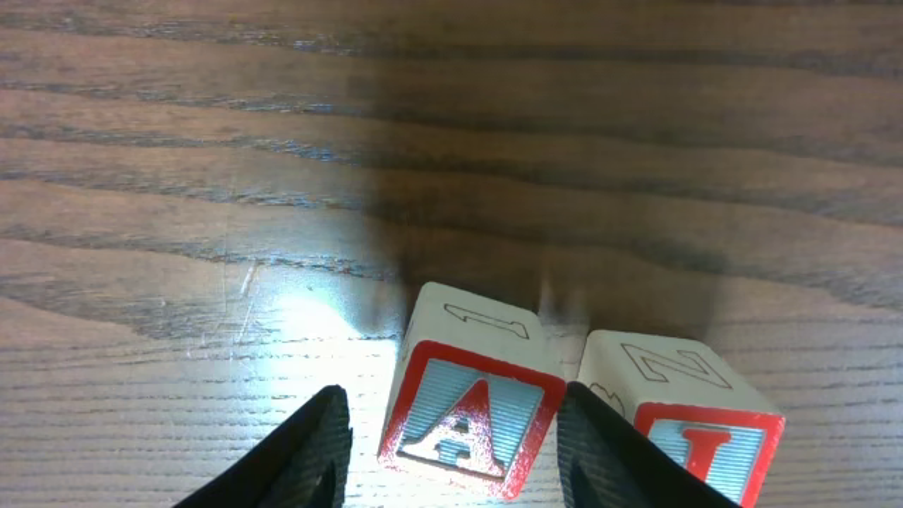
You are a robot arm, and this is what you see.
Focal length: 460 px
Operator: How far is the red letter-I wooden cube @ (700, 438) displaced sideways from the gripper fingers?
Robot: right: 4.8 cm
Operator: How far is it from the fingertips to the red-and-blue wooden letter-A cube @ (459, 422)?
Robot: roughly 1.0 cm
